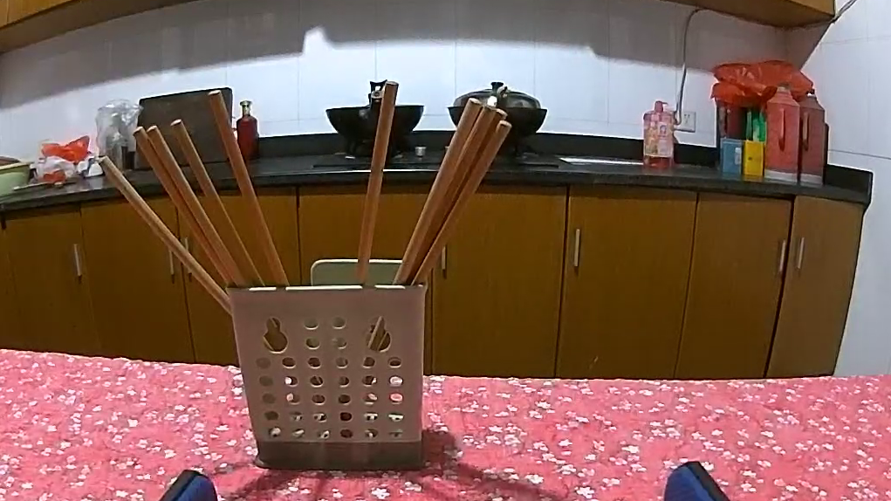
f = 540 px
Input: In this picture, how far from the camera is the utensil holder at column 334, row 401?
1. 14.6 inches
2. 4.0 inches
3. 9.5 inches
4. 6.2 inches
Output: 1
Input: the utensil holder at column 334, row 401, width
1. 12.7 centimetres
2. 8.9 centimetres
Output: 1
